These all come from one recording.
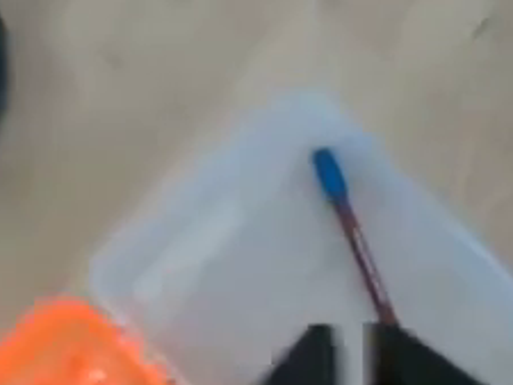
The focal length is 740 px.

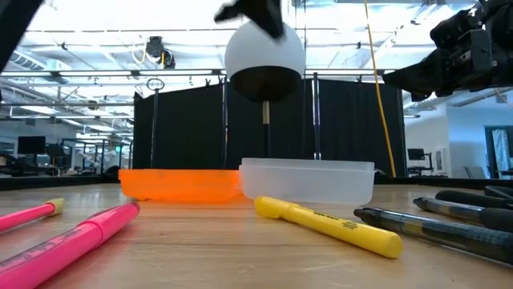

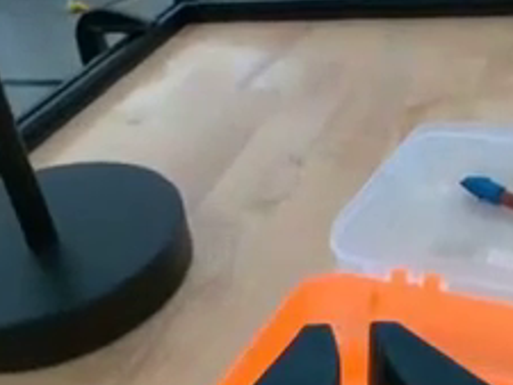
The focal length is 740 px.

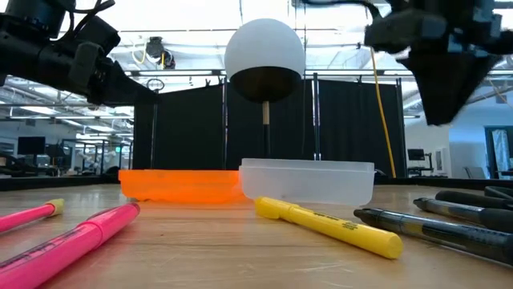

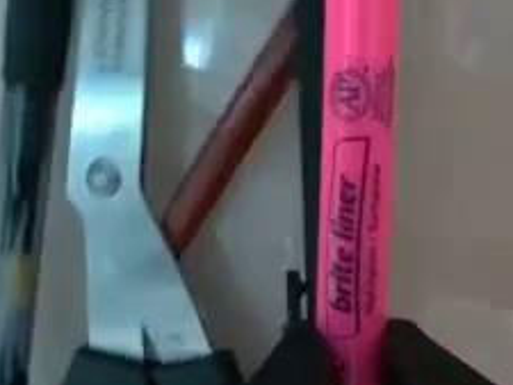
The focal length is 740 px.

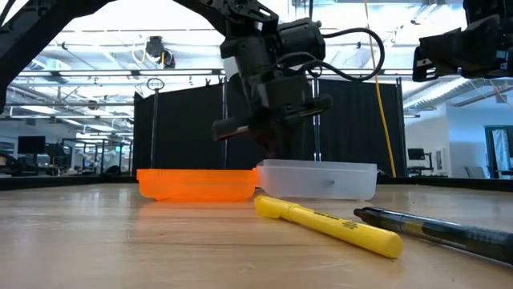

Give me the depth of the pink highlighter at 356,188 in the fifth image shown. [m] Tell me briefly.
Its depth is about 0.092 m.
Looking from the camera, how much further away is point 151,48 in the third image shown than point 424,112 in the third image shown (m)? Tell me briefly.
Depth difference is 0.197 m.
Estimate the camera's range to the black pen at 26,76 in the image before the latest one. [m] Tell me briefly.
Somewhere near 0.132 m.
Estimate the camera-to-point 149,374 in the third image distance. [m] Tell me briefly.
Depth: 0.329 m.
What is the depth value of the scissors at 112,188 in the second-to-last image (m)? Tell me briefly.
I'd say 0.132 m.
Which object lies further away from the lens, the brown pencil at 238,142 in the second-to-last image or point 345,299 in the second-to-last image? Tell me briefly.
Probably the brown pencil at 238,142 in the second-to-last image.
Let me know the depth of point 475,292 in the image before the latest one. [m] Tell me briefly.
0.128 m from the camera.
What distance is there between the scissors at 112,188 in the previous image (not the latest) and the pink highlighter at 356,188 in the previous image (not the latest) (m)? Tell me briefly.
About 0.055 m, straight-line.
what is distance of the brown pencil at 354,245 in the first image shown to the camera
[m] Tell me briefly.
Close to 0.346 m.
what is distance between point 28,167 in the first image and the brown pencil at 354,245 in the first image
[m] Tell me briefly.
About 0.159 m.
